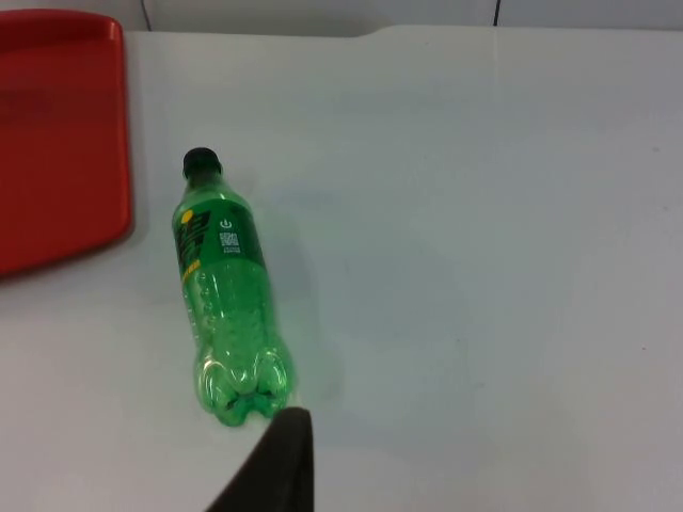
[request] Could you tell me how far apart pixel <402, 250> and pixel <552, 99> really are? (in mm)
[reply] 245 mm
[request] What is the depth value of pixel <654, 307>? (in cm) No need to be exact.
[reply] 48 cm
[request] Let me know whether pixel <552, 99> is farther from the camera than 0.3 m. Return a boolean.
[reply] true
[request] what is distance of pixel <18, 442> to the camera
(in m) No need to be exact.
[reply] 0.43 m
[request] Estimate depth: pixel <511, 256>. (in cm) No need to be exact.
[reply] 51 cm
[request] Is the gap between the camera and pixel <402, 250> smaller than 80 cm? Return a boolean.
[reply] true
